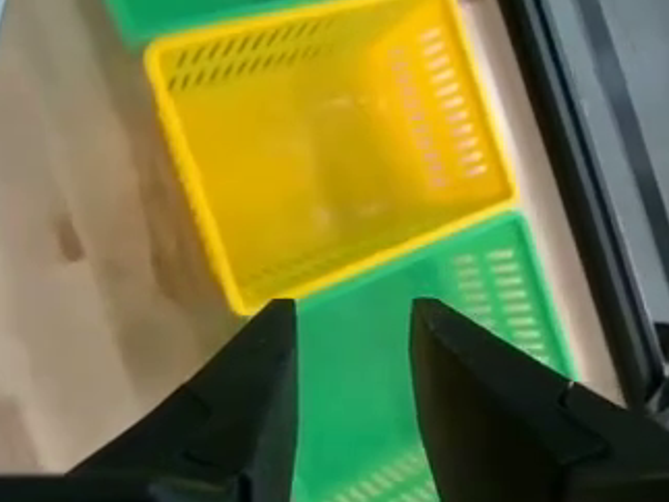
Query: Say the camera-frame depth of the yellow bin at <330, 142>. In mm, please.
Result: 344 millimeters
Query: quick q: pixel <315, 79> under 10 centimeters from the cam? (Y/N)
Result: N
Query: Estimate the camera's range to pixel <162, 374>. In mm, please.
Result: 301 millimeters
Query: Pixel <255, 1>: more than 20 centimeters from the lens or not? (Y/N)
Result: Y
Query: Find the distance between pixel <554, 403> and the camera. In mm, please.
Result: 75 millimeters
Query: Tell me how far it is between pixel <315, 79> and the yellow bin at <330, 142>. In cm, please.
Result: 3.2 centimeters
